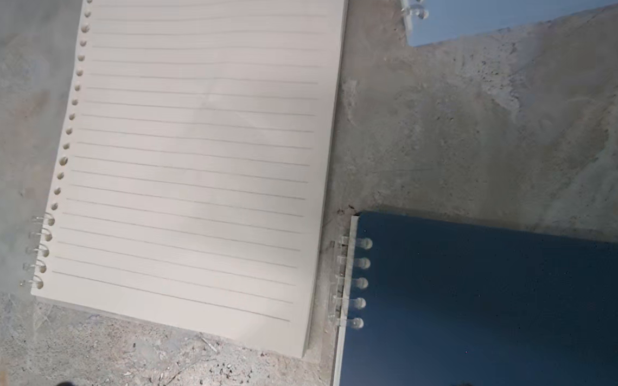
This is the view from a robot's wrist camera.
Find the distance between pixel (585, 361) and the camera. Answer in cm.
19.0 cm.
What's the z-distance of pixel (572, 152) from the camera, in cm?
20.2 cm.
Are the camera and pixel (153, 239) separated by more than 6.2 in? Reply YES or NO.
YES.
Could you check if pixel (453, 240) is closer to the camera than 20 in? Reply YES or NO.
YES.
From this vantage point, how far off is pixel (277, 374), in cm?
20.2 cm.
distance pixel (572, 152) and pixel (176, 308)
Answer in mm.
224 mm.
